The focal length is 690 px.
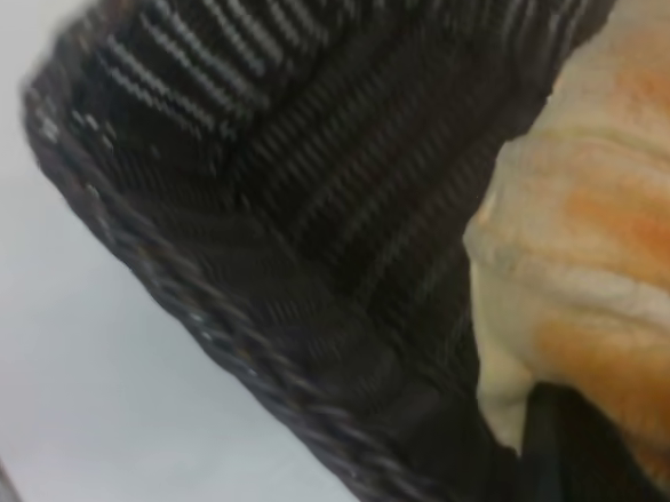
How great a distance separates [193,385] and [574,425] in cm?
21.9

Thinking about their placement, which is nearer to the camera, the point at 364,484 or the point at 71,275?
the point at 364,484

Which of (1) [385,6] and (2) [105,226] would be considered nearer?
(2) [105,226]

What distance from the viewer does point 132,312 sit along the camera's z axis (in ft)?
1.03

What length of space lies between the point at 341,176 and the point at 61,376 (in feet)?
0.50

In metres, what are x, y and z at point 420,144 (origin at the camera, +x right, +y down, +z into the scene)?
(0.038, -0.047, 0.311)

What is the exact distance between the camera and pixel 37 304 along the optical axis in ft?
1.05

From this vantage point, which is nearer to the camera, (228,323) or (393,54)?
(228,323)

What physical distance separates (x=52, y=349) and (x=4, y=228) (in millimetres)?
68

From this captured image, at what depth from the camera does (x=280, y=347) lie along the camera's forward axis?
0.21m

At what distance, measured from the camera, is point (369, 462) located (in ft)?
0.62

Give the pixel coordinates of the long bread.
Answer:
(605, 253)

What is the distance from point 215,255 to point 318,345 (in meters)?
0.05

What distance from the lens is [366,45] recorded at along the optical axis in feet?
1.08

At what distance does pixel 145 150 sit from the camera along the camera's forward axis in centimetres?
27.1

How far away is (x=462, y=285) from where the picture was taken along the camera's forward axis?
0.29 m

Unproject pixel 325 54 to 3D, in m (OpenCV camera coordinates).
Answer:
(-0.005, -0.092, 0.329)

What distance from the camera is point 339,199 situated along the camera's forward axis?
0.31 meters
